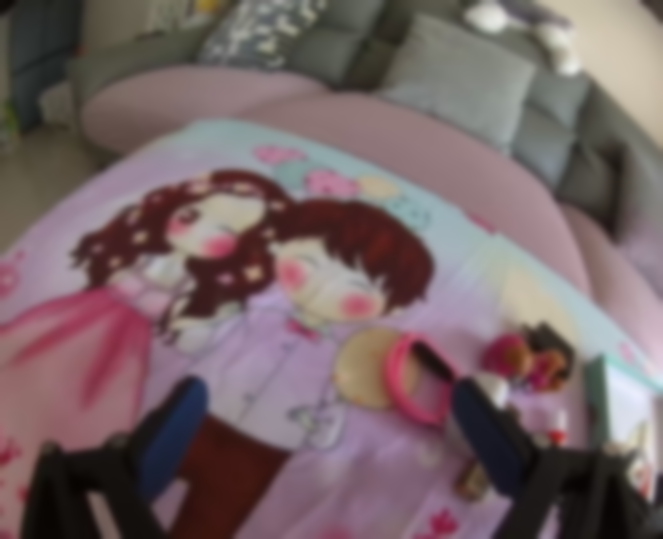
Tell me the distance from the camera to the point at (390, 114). Approximately 58.2 cm.
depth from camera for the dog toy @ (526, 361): Approximately 16.6 cm.
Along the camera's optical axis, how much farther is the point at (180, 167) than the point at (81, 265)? Approximately 10.3 cm.
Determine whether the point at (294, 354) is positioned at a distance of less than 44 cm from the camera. Yes.
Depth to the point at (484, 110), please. Approximately 60.4 cm.
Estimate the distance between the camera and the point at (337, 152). Approximately 38.6 cm.
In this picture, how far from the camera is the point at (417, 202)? Approximately 33.0 cm.
